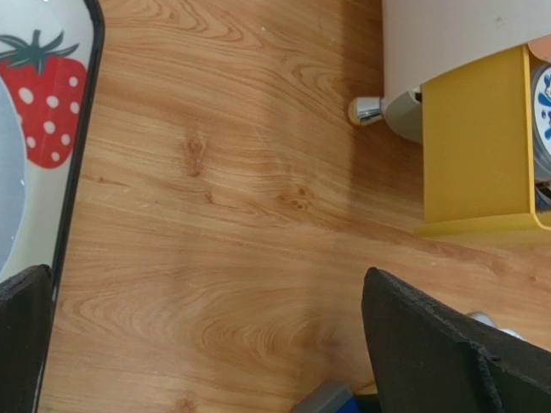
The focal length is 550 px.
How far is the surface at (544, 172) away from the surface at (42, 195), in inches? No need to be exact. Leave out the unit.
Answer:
11
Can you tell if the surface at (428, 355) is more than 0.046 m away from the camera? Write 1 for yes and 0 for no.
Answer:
1
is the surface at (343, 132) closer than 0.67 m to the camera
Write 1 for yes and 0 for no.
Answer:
1
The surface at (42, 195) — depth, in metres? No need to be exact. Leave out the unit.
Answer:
0.32
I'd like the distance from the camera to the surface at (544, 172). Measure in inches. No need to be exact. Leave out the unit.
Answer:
12
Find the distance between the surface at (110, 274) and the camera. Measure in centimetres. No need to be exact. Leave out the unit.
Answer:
34
